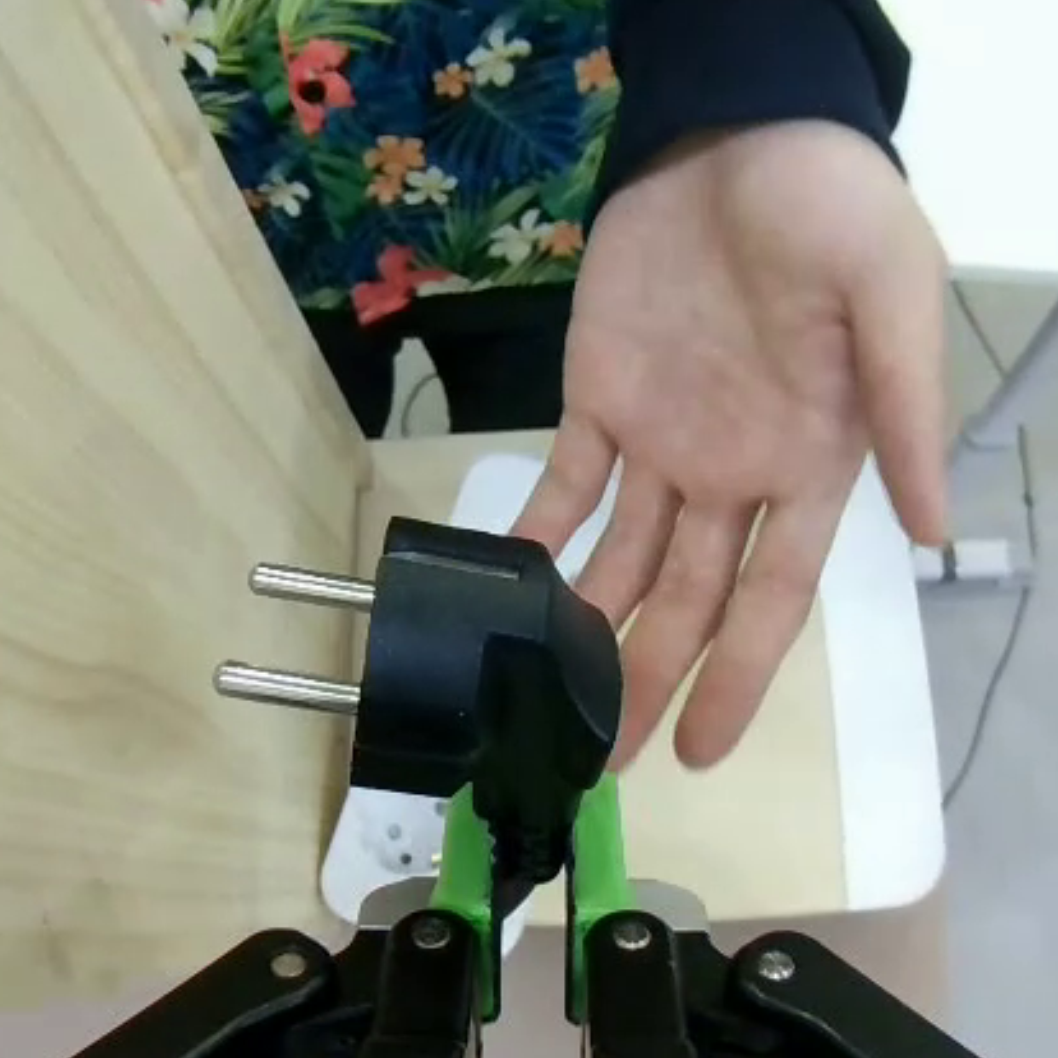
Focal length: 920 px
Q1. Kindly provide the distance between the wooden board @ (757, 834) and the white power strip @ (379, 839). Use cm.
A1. about 13.7 centimetres

